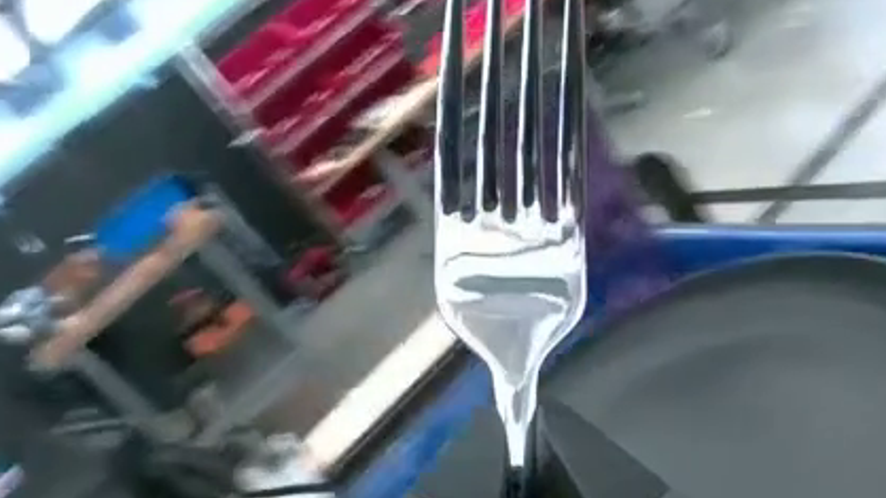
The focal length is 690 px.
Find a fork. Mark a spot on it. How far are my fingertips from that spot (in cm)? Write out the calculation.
Where the fingertips would meet: at (506, 434), depth ≈ 10.9 cm
Fork: at (509, 255), depth ≈ 12.5 cm
Forward = object depth - fingertip depth = 12.5 - 10.9 = 1.6 cm
Right of the fingertips ≈ 0.2 cm
Down from the fingertips ≈ -3.0 cm
Total distance = √(forward² + right² + down²) = √(1.6² + 0.2² + (-3.0)²) = 3.4 cm
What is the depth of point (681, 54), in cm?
375.4
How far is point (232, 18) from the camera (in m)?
3.719
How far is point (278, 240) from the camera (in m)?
3.876
